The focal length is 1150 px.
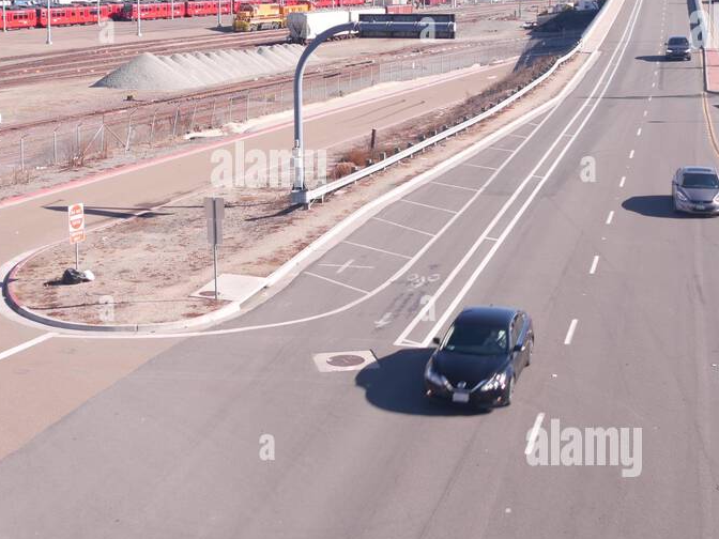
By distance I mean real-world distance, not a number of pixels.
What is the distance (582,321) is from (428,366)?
5275 mm

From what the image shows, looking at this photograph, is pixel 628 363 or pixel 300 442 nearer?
pixel 300 442

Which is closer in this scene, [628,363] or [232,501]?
[232,501]

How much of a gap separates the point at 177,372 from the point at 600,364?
22.7 feet

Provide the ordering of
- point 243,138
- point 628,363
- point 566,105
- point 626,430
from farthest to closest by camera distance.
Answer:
point 566,105 → point 243,138 → point 628,363 → point 626,430

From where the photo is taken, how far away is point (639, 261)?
26535mm

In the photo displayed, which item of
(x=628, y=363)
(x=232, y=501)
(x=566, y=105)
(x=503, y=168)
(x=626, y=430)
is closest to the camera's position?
(x=232, y=501)

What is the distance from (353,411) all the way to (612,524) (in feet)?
15.6

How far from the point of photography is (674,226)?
3052 cm

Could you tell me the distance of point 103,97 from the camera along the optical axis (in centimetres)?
6107

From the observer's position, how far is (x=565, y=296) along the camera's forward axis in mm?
23411

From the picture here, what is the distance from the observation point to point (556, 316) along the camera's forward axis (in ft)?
72.3

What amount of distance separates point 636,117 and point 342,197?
76.4 feet

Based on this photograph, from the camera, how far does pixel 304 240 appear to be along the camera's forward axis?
28241 mm

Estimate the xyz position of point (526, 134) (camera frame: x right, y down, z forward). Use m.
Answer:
(6.86, -5.58, 47.72)

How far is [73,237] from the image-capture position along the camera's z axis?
923 inches

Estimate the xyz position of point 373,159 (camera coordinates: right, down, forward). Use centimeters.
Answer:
(48, -374, 3923)

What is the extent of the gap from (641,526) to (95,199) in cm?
2438

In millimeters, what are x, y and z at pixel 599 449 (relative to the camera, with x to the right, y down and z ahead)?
(3169, 2383, 15657)

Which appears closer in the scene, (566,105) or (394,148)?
(394,148)

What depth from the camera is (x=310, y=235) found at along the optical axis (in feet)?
94.1

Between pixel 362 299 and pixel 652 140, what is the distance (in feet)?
83.3

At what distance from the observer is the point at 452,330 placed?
18007 millimetres
